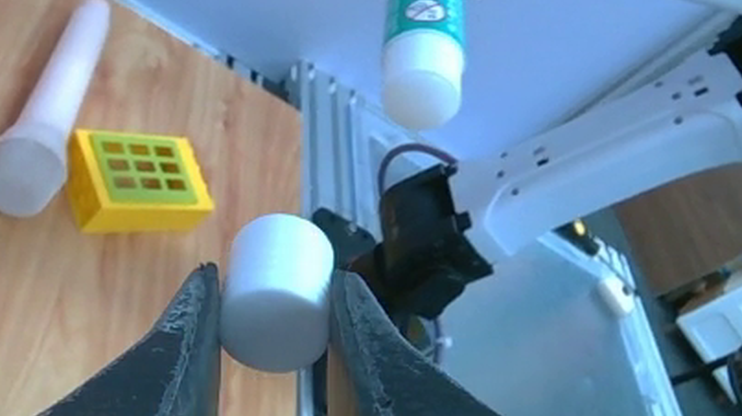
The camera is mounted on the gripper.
the small white cap at (284, 256) maximum length: 2.8 centimetres
breadth of the small white cap at (284, 256): 1.6 centimetres
nearer of the glue stick at (24, 175) and the small white cap at (284, 256): the small white cap
